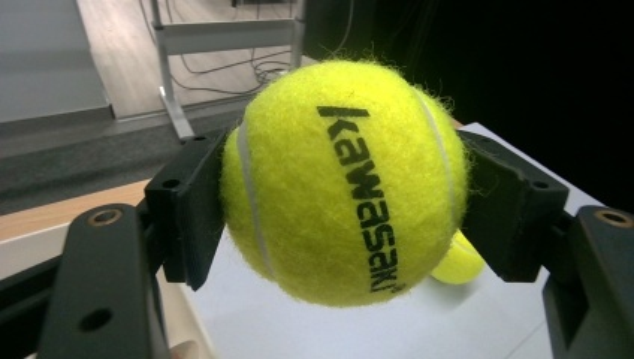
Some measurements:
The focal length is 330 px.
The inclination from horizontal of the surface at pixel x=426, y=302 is 0 deg.
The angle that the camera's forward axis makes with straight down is 48 deg.
